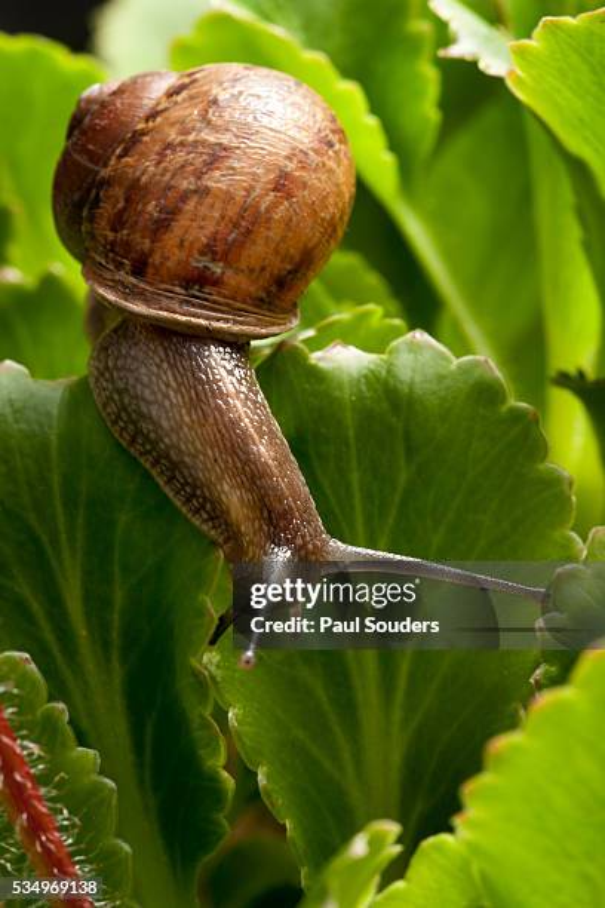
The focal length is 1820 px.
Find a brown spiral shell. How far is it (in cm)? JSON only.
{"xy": [205, 195], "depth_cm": 17.2}
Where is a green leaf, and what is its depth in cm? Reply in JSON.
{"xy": [418, 502], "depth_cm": 16.2}
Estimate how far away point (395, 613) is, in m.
0.162
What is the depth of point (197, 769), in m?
0.158
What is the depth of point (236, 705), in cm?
15.8
